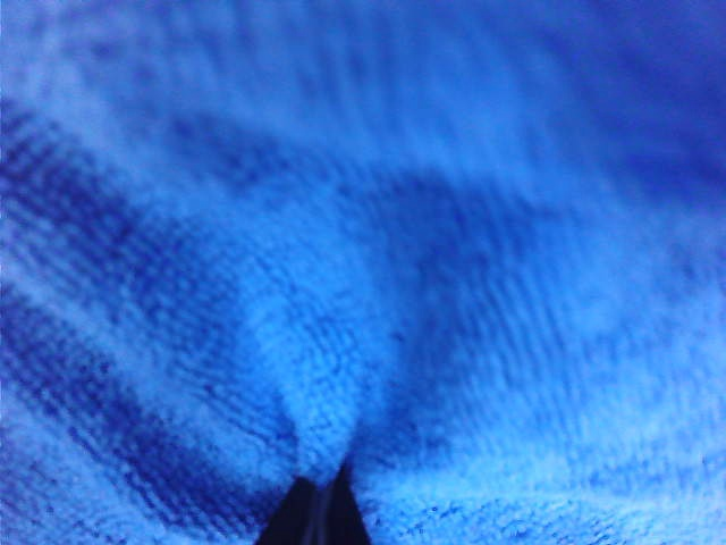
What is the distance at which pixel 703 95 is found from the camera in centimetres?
7.6

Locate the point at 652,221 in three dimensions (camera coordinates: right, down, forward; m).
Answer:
(0.047, -0.008, 0.086)

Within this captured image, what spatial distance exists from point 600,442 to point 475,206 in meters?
0.05

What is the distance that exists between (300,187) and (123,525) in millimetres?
80

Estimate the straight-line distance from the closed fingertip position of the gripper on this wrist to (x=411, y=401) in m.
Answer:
0.02

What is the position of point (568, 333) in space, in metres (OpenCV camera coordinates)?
(0.035, 0.011, 0.091)

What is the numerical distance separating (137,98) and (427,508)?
89 millimetres

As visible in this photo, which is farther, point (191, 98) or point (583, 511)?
point (583, 511)

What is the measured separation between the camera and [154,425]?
9.9 cm

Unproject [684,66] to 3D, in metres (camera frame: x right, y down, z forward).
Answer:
(0.045, -0.029, 0.074)

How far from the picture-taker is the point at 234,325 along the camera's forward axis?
9.3 centimetres

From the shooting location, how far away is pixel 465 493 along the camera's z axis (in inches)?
3.97

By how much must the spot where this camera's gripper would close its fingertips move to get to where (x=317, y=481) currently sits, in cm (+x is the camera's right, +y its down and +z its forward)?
(0.0, 0.0, -0.6)

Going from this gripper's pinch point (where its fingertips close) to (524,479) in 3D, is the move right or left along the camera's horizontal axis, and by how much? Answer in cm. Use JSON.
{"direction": "right", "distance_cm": 3.9}

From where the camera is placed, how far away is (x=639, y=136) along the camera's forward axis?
80mm

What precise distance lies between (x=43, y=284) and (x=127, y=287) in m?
0.01

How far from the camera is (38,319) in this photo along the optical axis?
0.09 metres

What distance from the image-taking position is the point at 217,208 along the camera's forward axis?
0.09 metres

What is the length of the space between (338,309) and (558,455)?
0.162ft

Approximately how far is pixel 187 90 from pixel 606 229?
0.232ft

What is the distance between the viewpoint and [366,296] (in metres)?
0.09

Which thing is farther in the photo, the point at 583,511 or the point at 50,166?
the point at 583,511

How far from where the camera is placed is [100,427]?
3.89 inches
